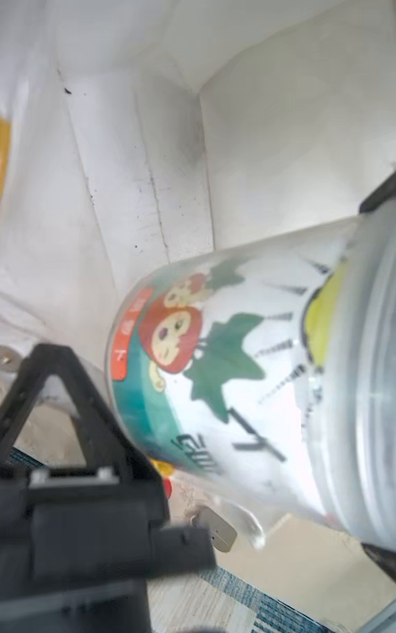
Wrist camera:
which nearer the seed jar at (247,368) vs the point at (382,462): the point at (382,462)
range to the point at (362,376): 0.067 m
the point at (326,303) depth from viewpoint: 0.077 m
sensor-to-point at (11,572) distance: 0.082 m
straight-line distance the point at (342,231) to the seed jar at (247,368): 0.038 m
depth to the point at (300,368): 0.076 m
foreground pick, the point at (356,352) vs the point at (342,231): the point at (356,352)
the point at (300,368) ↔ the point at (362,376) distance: 0.012 m
